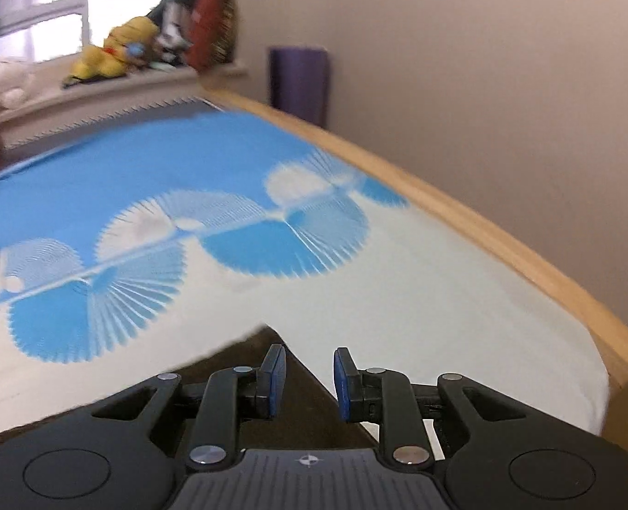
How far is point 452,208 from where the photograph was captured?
0.52 metres

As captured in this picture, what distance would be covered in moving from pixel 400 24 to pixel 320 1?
0.41 m

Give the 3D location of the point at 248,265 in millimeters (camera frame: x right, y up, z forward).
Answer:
(-82, -13, 428)

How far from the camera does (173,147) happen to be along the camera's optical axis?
774 mm

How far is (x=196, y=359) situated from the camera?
1.011 ft

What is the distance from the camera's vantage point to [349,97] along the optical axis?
44.75 inches

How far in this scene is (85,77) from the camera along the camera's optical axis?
3.608 ft

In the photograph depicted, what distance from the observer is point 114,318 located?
1.109 ft

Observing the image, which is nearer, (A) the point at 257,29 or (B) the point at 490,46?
(B) the point at 490,46

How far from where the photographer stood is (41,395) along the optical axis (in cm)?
24.2

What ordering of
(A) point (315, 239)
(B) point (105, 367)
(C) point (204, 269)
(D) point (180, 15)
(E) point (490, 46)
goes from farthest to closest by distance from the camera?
(D) point (180, 15), (E) point (490, 46), (A) point (315, 239), (C) point (204, 269), (B) point (105, 367)

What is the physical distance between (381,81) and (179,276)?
92.2cm

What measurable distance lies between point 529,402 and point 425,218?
1.087ft

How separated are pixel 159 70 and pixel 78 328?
4.024 ft

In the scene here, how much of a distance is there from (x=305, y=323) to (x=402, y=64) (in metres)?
0.90

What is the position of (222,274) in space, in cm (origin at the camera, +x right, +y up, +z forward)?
(-11.1, -2.3, 41.0)

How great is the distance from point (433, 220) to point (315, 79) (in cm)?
86.1

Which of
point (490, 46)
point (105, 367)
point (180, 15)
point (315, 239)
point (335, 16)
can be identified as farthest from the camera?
point (180, 15)

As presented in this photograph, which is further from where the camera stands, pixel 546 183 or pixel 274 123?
pixel 274 123

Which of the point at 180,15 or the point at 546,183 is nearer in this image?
the point at 546,183

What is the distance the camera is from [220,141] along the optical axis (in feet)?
2.60

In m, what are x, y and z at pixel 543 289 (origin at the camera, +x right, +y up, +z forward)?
(0.318, -0.043, 0.404)

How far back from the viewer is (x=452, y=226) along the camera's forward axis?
1.676ft
